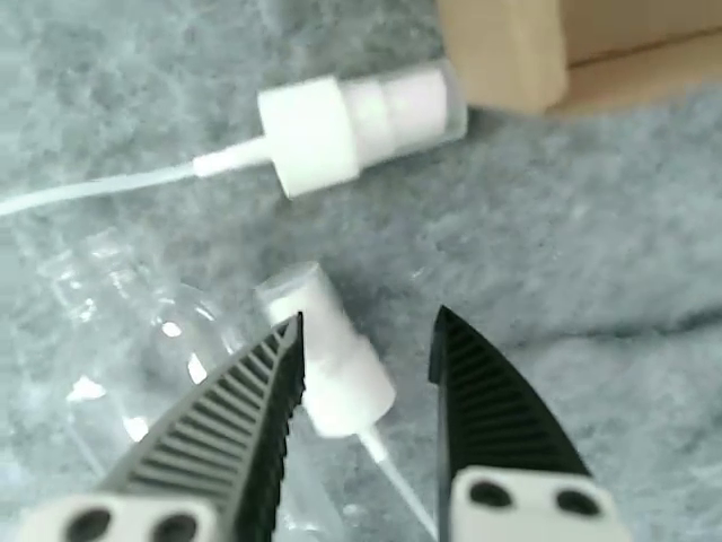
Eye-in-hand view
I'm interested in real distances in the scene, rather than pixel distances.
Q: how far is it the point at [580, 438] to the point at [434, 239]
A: 74mm
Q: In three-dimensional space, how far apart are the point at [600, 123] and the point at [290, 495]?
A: 132mm
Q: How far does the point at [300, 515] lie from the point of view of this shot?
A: 160mm
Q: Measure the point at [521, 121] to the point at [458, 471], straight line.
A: 77mm
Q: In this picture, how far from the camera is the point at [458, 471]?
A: 82mm
